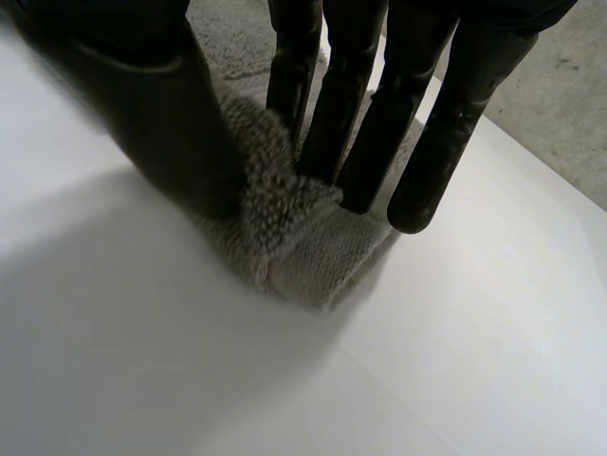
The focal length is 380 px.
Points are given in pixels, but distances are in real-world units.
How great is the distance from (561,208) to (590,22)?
23.3 cm

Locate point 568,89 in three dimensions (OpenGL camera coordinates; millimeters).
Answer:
(360, 181, -496)

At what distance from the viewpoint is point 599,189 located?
0.524 metres

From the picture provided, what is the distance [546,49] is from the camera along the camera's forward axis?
49.0 centimetres

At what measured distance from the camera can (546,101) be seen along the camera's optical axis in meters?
0.513

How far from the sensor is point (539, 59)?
0.498 meters

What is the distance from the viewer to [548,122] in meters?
0.521

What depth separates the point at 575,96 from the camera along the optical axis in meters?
0.496

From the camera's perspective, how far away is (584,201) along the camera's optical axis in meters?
0.518

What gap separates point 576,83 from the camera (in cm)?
49.0

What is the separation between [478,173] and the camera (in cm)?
42.8

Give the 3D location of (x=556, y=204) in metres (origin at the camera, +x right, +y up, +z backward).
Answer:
(0.323, 0.025, -0.467)

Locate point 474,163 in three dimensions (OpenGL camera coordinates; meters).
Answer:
(0.206, 0.072, -0.438)
